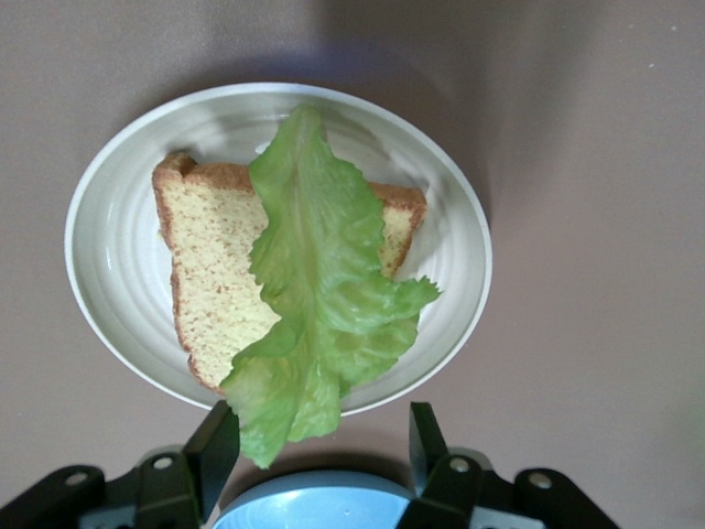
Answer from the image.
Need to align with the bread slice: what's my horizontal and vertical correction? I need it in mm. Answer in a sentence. Jog 50 millimeters to the left and 83 millimeters up.
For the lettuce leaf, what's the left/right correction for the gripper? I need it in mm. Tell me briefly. Estimate: 8 millimeters to the right.
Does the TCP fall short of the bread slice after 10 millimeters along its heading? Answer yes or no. Yes.
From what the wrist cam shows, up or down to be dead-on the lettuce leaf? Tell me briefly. In the picture, up.
